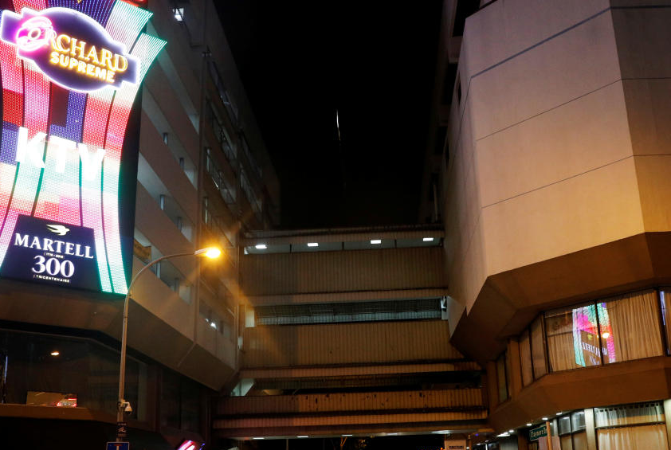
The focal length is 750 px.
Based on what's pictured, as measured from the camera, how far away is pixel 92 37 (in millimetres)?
27569

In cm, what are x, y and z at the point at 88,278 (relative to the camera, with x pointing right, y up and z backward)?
(-818, -177, -2446)

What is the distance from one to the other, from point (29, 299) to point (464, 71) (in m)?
21.4

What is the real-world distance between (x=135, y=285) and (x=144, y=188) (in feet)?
16.2

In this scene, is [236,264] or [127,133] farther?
[236,264]

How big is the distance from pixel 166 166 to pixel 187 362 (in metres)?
10.6

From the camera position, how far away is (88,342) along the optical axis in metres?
26.8

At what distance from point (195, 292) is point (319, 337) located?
15109mm

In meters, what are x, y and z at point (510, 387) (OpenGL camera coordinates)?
(8.92, -8.31, -38.05)

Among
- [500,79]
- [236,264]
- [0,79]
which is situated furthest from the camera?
[236,264]

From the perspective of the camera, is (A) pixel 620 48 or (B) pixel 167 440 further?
(B) pixel 167 440

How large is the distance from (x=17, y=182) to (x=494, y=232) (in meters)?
17.7

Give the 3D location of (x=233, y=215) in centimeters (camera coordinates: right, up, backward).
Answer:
(-679, 63, -4964)

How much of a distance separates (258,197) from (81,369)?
38.0 meters

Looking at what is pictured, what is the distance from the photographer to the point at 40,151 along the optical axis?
80.3ft

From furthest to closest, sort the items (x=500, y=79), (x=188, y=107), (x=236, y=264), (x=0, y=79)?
1. (x=236, y=264)
2. (x=188, y=107)
3. (x=500, y=79)
4. (x=0, y=79)

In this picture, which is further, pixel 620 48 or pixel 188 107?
pixel 188 107

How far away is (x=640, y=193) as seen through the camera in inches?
971

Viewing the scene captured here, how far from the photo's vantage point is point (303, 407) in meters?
46.6

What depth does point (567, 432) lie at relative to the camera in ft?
102

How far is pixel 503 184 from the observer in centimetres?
2979

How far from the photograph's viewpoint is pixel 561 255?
26.7 metres

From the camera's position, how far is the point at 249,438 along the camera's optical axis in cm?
4753
